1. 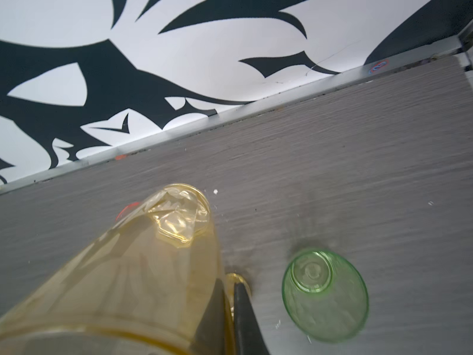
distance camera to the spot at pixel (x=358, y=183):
30.1 cm
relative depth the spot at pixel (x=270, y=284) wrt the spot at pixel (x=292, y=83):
-5.0 cm
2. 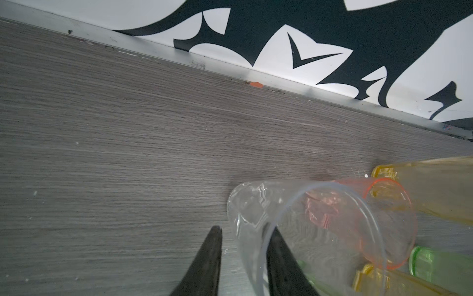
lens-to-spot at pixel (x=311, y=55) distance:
23.7 cm
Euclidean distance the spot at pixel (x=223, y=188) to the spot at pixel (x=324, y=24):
22.0 cm
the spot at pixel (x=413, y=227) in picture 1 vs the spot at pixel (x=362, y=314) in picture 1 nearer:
the spot at pixel (x=362, y=314) in picture 1
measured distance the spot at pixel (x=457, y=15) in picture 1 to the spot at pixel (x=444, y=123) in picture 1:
14.1 cm
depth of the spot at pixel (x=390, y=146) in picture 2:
32.5 cm
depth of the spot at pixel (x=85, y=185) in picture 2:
17.4 cm
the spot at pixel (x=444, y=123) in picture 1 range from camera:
29.0 cm
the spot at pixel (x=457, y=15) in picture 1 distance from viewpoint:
28.8 cm
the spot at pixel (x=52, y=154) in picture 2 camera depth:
17.0 cm
